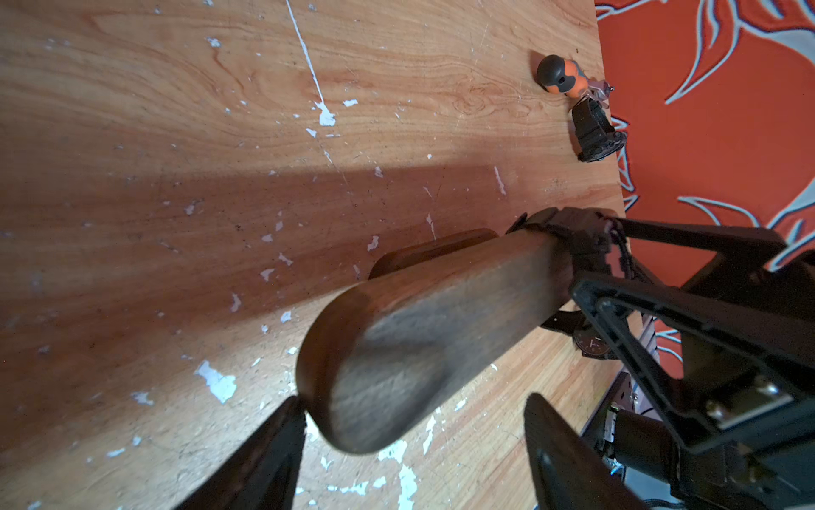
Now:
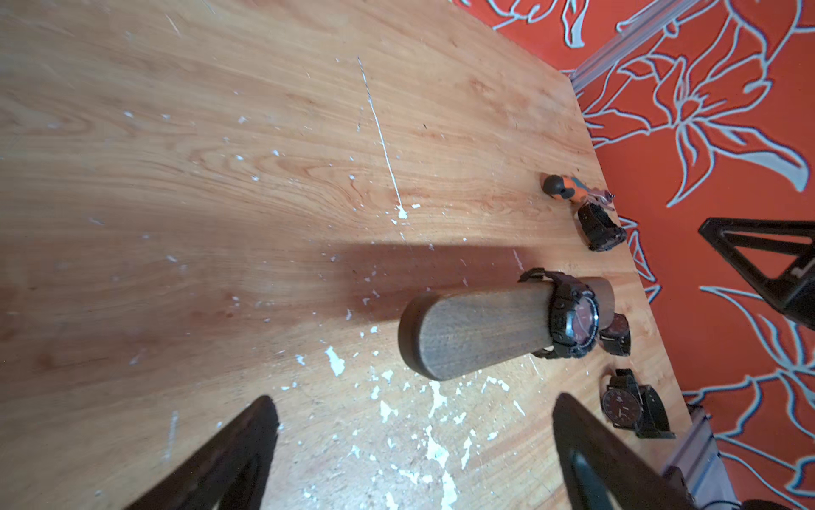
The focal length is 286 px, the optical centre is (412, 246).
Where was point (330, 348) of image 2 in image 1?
[205, 364]
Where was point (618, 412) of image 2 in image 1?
[589, 344]
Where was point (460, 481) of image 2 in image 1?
[421, 468]
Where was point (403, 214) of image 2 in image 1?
[327, 118]
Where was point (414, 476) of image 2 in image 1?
[361, 487]
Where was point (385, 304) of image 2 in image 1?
[303, 273]
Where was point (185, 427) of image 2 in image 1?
out of view
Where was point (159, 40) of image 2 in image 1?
out of view
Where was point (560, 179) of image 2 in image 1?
[562, 62]
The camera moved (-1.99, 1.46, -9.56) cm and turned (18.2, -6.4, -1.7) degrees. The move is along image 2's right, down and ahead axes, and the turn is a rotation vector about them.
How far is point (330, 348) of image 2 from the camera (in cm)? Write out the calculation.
Same point in image 1: (205, 364)
Lens distortion: small
Corrected for the turn = (205, 364) rotated by (-18.2, 6.4, 1.7) degrees = (210, 468)
Disparity in x = 210 - 330 = -120 px
Pixels from centre = 210 - 412 = -202 px
Depth = (focal length * move right - pixels from centre * move ahead) / disparity = (286 * (-1.99) - (-202) * (-9.56)) / (-120) = (-569.14 - 1931.12) / (-120) = -2500.26 / (-120) = 20.8 cm
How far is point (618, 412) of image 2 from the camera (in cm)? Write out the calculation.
Same point in image 1: (589, 344)
Lens distortion: small, but non-square pixels can throw off triangulation
Depth ~ 35.9 cm
